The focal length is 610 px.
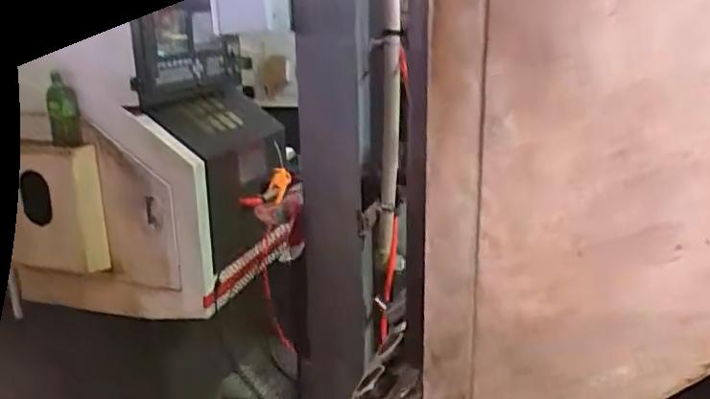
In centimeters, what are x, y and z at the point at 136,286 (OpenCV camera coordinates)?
(-68.0, 27.0, 188.8)

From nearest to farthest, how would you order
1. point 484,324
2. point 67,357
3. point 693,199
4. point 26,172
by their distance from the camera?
1. point 693,199
2. point 484,324
3. point 26,172
4. point 67,357

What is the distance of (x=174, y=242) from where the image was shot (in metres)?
1.838

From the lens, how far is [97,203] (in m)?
1.780

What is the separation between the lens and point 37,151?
169.0 centimetres

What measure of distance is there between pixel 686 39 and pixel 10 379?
7.345 ft

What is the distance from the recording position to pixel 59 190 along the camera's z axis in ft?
5.768

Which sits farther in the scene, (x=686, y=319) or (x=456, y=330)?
(x=456, y=330)

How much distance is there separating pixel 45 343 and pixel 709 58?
218.1 cm

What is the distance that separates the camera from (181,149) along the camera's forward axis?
1.770 meters

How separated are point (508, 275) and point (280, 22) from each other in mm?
943

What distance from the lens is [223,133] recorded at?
6.957 ft

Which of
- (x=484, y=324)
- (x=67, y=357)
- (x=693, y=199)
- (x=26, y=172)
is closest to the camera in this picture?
(x=693, y=199)

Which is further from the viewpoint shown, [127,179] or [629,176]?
[127,179]

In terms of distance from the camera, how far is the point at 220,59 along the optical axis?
203.7cm

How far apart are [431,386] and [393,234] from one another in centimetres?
71.6

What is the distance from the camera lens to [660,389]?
0.303m

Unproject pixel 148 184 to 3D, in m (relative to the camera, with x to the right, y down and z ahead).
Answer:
(-0.611, -0.044, 1.791)

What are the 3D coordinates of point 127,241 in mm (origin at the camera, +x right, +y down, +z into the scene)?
(-696, 127, 1852)

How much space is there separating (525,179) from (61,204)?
176.1 centimetres

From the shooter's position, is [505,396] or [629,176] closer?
[629,176]

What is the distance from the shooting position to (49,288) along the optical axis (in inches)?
77.45

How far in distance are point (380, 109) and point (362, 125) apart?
18.2 centimetres
